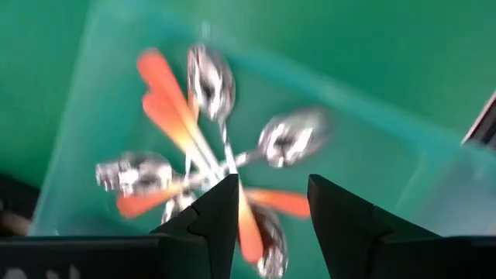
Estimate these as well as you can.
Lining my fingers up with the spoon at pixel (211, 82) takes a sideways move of 4 centimeters left.
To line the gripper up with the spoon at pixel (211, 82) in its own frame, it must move 3 centimeters up.
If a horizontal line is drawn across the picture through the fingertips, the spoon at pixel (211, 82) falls above it.
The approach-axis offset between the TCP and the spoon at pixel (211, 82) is 9 centimeters.
